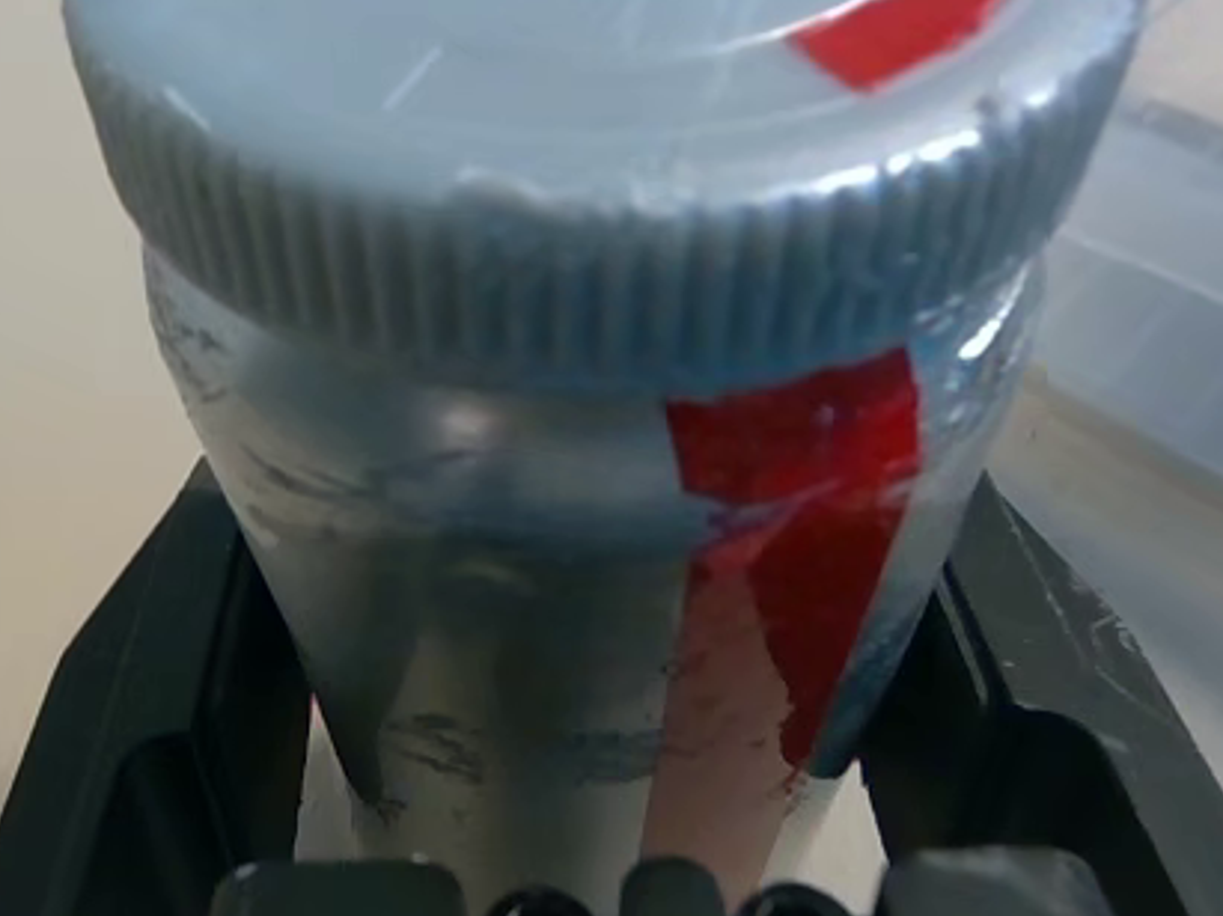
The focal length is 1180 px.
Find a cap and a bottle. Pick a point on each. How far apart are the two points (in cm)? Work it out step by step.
Cap: pixel (665, 52), depth ≈ 5.4 cm
Bottle: pixel (599, 96), depth ≈ 5.2 cm
Offset in the image plane ≈ 0.4 cm
Depth offset = 5.4 - 5.2 = 0.2 cm
Straight-line distance = sqrt(offset in the image plane^2 + depth offset^2) = sqrt(0.4^2 + 0.2^2) = 0.4 cm
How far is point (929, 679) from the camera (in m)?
0.09
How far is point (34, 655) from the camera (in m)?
0.17
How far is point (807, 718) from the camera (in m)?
0.08
